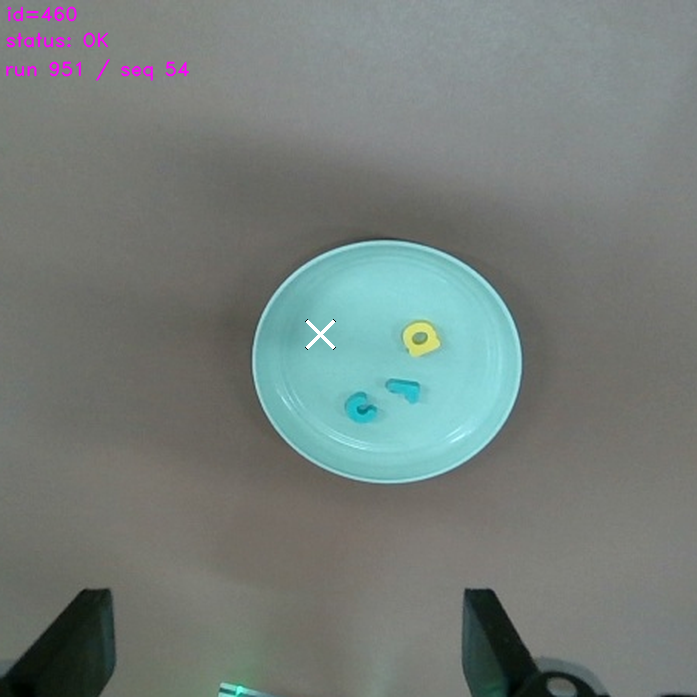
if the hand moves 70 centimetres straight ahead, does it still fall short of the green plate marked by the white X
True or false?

False

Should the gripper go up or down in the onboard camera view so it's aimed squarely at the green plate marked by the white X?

up

